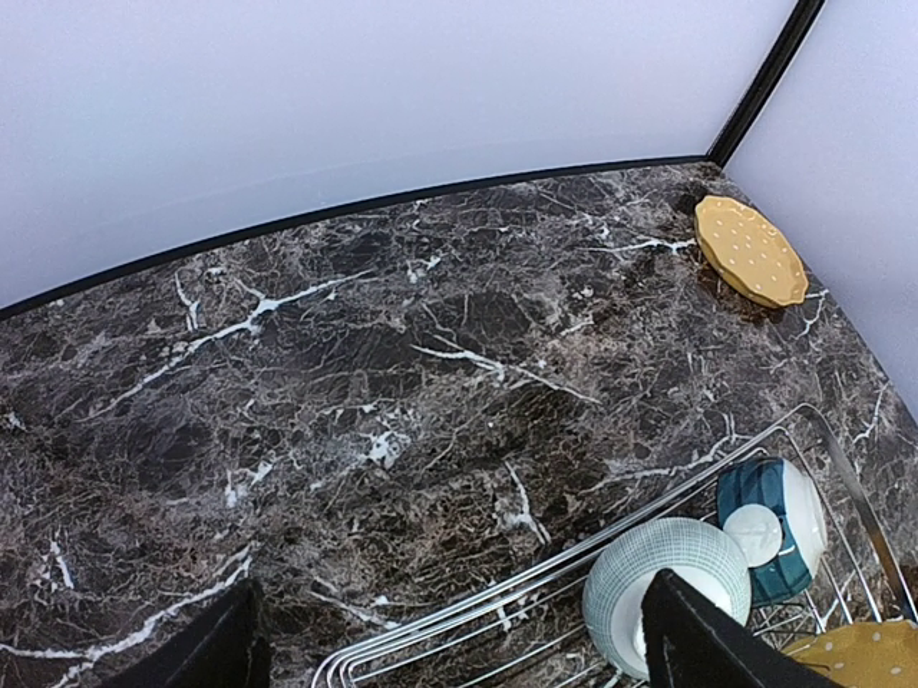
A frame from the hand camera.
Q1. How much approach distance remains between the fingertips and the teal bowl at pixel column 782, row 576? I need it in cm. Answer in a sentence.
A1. The remaining forward travel before the fingers are even with the teal bowl at pixel column 782, row 576 is 9.8 cm.

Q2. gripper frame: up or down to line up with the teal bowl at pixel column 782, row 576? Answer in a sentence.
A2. In the gripper's frame, pointing straight at the teal bowl at pixel column 782, row 576 requires the gripper to move down.

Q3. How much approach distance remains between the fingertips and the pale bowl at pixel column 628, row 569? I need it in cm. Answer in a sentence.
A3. The remaining forward travel before the fingers are even with the pale bowl at pixel column 628, row 569 is 11.5 cm.

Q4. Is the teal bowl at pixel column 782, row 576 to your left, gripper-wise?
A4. Nope

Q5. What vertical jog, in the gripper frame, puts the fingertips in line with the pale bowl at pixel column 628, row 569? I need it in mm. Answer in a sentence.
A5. The up/down offset of the pale bowl at pixel column 628, row 569 from the tool axis, in the tool frame, is 132 mm down.

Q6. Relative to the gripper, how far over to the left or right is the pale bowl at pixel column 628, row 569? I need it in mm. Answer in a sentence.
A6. For the fingers to line up with the pale bowl at pixel column 628, row 569, the hand should shift 101 mm to the right.

